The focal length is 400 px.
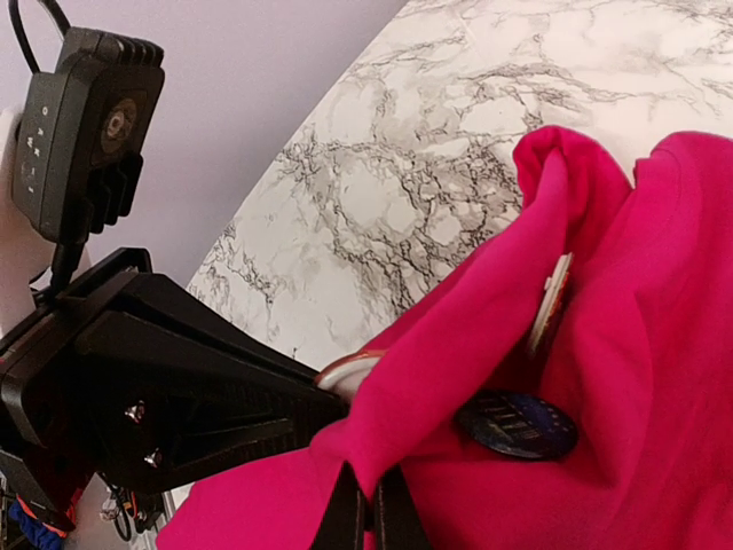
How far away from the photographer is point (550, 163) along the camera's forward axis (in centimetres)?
17.2

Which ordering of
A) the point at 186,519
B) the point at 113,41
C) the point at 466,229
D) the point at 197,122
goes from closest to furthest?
1. the point at 113,41
2. the point at 466,229
3. the point at 186,519
4. the point at 197,122

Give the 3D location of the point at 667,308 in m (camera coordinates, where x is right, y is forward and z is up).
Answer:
(0.116, 0.116, -0.014)

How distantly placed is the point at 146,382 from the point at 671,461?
0.178m

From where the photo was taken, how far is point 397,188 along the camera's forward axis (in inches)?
11.90

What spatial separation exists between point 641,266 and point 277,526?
0.857 ft

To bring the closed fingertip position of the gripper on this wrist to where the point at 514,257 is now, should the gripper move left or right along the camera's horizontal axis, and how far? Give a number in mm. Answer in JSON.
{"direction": "right", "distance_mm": 48}

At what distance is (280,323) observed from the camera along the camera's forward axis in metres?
0.327

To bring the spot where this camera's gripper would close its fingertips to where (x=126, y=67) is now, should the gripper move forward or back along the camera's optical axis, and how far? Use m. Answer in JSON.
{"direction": "back", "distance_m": 0.020}

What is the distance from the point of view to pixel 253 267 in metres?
0.395

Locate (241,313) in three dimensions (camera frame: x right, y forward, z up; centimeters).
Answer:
(-11.4, 37.5, -4.0)

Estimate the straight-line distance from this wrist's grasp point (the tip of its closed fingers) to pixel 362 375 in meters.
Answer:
0.029

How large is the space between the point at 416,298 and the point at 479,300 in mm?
148

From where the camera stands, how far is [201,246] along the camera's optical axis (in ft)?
1.767

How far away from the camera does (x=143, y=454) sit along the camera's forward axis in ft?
0.340

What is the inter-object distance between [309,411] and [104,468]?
77mm

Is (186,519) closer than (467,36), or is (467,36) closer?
(186,519)

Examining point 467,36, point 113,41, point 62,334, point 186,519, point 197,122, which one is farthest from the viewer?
point 197,122

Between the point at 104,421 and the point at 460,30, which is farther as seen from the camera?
the point at 460,30

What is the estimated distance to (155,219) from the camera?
1.612 feet

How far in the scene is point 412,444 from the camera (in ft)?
0.267

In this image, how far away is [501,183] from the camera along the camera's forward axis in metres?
0.240

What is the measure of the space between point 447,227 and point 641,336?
0.160 meters

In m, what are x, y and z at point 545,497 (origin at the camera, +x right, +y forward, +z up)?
(0.051, 0.086, -0.061)

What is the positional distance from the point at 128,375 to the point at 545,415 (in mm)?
120

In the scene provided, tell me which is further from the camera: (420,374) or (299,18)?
(299,18)

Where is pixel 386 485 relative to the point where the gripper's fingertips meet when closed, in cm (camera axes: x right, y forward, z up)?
(0.5, -1.8, 0.7)
